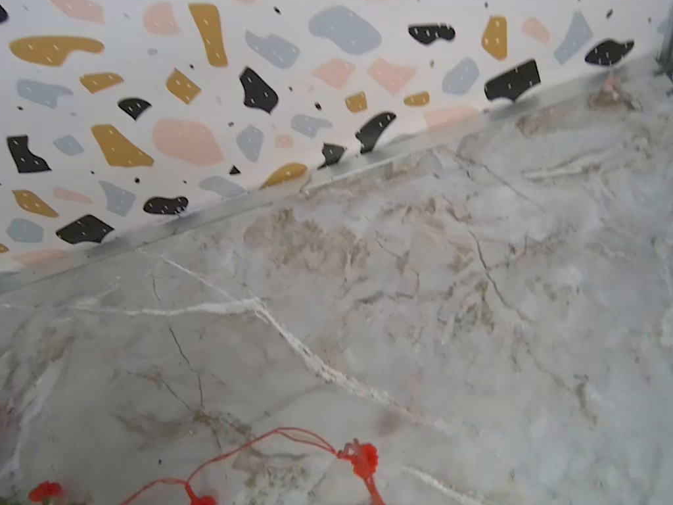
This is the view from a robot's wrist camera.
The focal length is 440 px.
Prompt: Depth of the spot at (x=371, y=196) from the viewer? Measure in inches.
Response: Depth: 17.5 inches.

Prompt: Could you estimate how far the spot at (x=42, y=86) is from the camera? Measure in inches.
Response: That's 17.9 inches.

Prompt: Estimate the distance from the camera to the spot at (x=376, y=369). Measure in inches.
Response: Roughly 13.4 inches from the viewpoint.

